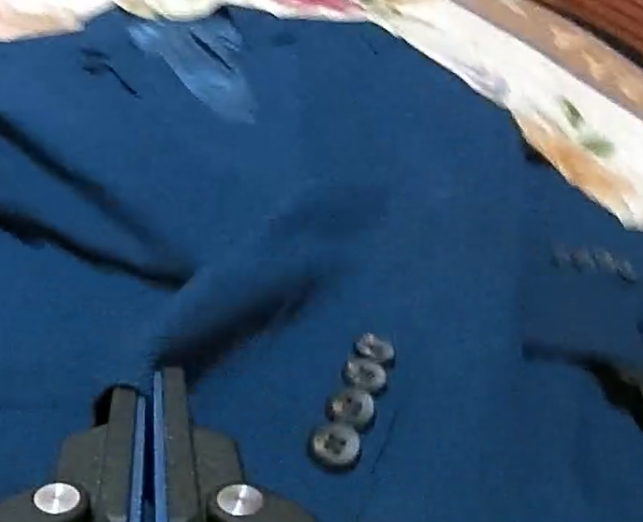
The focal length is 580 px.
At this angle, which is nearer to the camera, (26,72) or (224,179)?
(224,179)

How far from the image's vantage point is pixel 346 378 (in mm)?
212

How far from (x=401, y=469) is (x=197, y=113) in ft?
0.980

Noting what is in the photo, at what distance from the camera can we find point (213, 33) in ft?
1.778

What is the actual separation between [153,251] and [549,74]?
0.602 meters

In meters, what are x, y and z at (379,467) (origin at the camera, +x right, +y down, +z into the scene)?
(0.022, 0.068, 0.187)

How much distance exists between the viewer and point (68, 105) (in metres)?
0.319

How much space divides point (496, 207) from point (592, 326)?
0.347 ft

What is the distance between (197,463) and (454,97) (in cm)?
44.4

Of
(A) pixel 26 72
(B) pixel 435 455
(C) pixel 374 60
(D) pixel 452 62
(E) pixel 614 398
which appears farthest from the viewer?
(D) pixel 452 62

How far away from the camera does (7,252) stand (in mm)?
249

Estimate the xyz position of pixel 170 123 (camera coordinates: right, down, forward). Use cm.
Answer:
(-9.6, -8.9, 35.9)

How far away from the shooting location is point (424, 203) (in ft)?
1.110

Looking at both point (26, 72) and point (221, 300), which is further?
point (26, 72)

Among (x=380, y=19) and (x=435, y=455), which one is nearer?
(x=435, y=455)

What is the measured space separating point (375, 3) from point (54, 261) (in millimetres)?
675

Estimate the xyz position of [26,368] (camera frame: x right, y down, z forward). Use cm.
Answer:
(-11.0, 4.2, 19.7)

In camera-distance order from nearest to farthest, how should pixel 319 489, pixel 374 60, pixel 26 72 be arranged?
pixel 319 489
pixel 26 72
pixel 374 60

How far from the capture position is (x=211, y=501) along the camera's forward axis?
79mm

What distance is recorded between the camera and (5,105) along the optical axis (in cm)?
29.2

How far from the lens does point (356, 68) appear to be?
0.514 meters

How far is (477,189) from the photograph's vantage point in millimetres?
367
